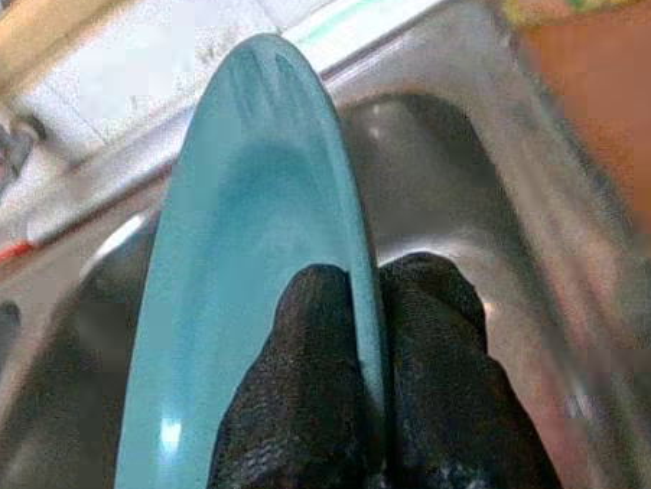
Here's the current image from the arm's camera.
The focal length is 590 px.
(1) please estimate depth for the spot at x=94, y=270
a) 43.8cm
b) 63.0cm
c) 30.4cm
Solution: a)
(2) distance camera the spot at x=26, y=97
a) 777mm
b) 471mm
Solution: b)
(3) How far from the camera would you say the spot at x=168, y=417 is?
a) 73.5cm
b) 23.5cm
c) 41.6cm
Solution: b)
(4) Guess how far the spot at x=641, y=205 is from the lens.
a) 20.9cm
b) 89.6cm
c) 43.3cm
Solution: a)
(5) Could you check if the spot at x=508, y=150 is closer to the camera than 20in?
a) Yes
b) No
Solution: a)
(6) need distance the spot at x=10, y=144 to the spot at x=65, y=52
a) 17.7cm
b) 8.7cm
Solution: b)
